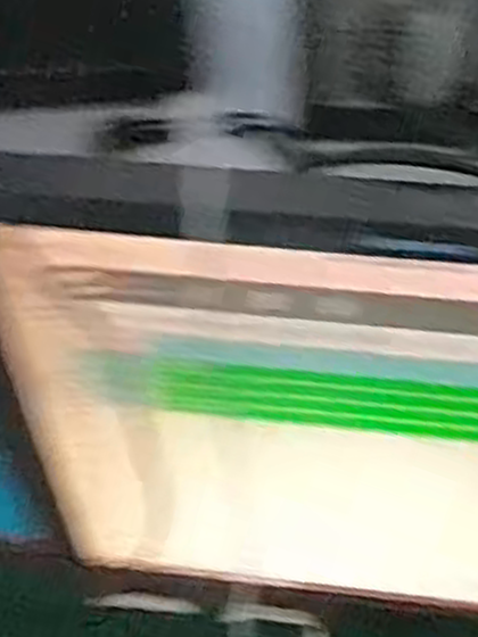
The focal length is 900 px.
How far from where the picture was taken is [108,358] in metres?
0.391

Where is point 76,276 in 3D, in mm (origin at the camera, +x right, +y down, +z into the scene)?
(-64, -16, 361)

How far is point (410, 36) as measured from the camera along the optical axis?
41.5cm

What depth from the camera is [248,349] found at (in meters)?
0.387

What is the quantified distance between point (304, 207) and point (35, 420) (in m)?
0.204

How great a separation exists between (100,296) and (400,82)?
0.572 ft

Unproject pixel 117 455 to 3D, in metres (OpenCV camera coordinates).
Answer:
(-0.059, 0.067, 0.442)

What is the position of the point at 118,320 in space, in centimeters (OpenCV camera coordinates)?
(-4.9, 0.1, 37.2)

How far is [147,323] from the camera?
1.227ft

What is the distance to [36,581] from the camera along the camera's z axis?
96.0 cm

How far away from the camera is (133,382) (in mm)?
402

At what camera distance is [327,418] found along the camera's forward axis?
419 mm

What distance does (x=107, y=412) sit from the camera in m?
0.415

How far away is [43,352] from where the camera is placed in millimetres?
396
